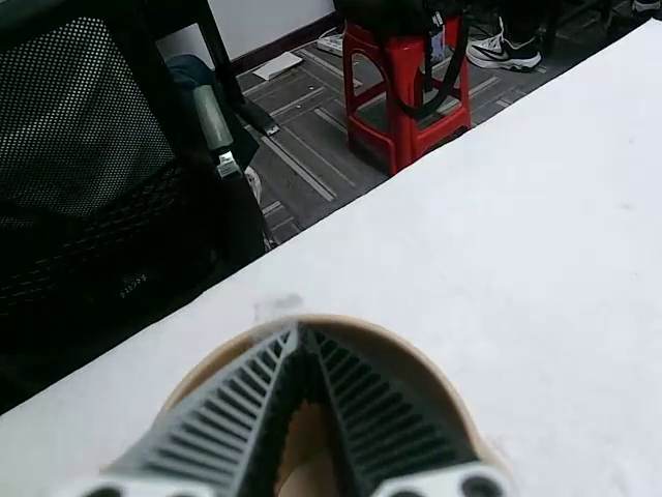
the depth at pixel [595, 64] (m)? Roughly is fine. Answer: 0.35m
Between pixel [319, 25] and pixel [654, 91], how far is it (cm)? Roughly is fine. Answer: 179cm
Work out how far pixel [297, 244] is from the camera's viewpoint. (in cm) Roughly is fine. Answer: 30cm
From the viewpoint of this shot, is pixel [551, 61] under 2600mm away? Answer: yes
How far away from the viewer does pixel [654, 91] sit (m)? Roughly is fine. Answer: 0.32m
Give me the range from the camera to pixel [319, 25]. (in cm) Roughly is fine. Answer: 192cm
